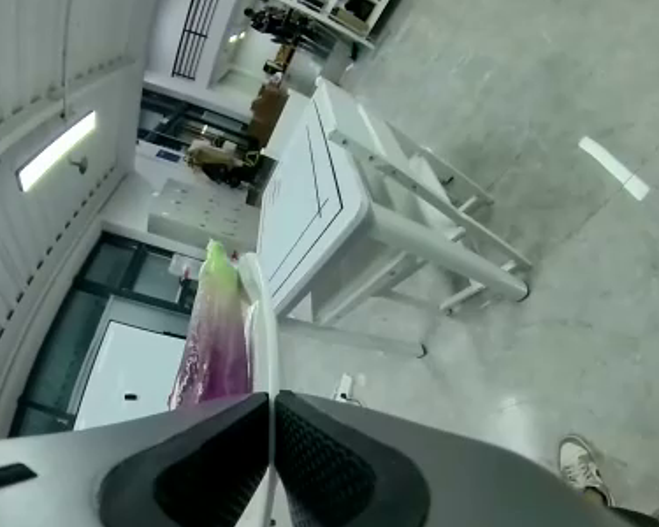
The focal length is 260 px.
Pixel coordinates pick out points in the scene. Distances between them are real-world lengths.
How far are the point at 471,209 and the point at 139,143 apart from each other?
5.606 metres

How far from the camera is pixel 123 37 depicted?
2047 millimetres

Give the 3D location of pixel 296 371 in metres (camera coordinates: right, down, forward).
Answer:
(-0.247, 0.862, 2.011)

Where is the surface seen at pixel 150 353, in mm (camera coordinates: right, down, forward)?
(-1660, 870, 2061)

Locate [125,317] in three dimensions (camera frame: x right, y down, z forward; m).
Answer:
(-2.539, 0.689, 2.693)

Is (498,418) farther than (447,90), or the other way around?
(447,90)

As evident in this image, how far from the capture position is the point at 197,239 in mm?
3420

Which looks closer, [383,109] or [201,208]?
[383,109]

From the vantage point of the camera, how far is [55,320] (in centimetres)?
212.9

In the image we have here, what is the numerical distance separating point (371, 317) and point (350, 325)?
19.2 centimetres

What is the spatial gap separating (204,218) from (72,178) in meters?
1.846

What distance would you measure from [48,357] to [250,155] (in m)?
4.616

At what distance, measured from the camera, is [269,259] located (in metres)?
0.829

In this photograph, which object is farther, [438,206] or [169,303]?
[169,303]

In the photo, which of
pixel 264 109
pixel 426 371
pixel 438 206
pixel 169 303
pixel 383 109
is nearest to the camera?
pixel 438 206

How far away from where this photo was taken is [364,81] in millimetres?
2486

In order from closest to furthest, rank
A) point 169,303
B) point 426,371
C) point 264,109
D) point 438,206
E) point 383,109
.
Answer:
point 438,206
point 426,371
point 383,109
point 169,303
point 264,109

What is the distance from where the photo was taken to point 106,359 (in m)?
1.785

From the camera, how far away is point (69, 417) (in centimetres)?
171.1

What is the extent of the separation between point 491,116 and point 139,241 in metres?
4.215

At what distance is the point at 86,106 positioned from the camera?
1.996 m

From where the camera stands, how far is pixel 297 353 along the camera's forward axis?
2083 millimetres

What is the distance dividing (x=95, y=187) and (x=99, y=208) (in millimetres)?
411
